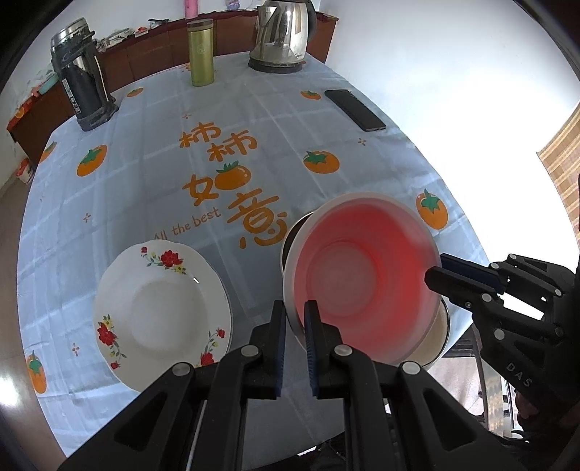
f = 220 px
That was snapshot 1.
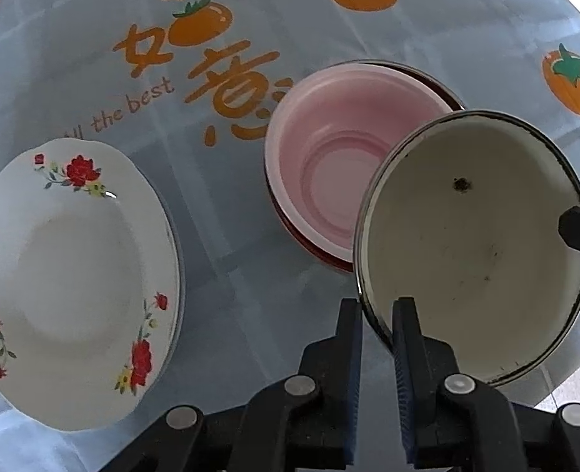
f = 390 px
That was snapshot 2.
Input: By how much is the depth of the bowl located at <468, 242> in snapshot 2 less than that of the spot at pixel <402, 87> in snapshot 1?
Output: 109.3 cm
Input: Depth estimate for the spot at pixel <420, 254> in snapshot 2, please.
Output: About 16.4 cm
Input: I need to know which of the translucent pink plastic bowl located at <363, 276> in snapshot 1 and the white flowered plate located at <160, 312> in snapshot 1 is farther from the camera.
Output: The white flowered plate
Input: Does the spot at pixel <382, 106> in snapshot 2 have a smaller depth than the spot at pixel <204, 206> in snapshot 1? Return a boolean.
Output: True
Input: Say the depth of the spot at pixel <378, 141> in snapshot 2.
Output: About 24.2 cm
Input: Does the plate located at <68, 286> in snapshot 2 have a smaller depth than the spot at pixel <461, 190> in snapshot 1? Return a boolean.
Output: True
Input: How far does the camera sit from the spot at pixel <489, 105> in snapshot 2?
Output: About 27.2 cm
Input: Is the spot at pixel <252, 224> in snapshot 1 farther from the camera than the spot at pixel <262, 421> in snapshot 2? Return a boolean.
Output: True
